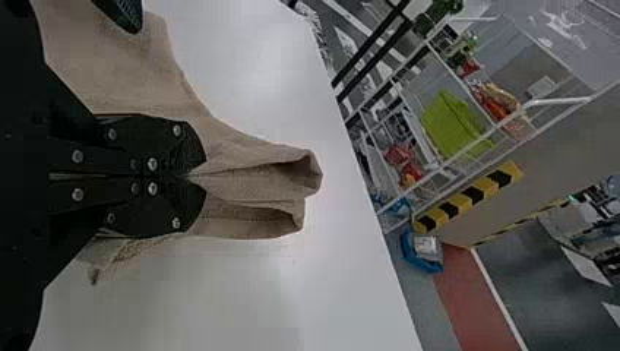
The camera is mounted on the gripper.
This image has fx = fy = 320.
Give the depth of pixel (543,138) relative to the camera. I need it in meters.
Around 1.774 meters
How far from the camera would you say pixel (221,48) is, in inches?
Around 20.7 inches
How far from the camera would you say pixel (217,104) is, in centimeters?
Around 42.9 centimeters
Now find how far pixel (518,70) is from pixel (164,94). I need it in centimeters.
Around 234.0 centimeters
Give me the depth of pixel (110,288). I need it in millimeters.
Around 226 millimeters
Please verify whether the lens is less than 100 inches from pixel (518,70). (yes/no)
Yes
